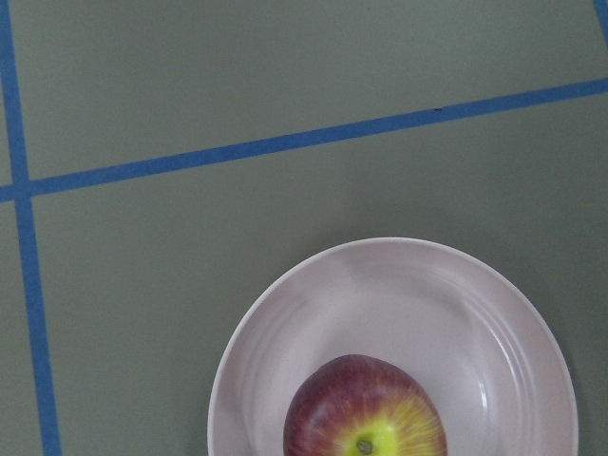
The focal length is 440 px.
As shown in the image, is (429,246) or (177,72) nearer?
(429,246)

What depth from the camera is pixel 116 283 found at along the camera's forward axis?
0.867 ft

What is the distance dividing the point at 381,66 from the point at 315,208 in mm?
105

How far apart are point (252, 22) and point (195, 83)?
2.21 inches

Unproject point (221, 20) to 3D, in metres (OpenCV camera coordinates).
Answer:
(-0.054, -0.138, 0.291)

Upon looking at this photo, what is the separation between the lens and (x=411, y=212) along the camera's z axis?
0.278 meters

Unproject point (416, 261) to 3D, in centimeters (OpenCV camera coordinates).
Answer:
(6.5, 1.8, 25.5)

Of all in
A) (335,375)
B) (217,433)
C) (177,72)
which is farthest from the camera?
(177,72)

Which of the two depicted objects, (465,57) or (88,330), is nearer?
(88,330)

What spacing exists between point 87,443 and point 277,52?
0.864 feet

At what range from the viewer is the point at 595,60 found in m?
0.298

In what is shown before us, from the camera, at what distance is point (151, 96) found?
0.925 feet

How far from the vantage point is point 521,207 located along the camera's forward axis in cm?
28.1

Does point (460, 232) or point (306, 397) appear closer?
point (306, 397)

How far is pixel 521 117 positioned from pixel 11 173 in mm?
326

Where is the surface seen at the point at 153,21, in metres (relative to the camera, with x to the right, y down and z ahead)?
(-0.099, -0.137, 0.289)

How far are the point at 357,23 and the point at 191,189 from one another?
0.512 ft

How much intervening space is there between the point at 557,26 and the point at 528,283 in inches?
7.01

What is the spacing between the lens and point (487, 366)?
257 mm

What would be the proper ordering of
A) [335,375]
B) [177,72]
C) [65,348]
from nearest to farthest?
[335,375] → [65,348] → [177,72]

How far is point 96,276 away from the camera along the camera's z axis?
26.4 cm

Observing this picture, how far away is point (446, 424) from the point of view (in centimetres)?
25.3

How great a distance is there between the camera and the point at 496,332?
25.7 centimetres
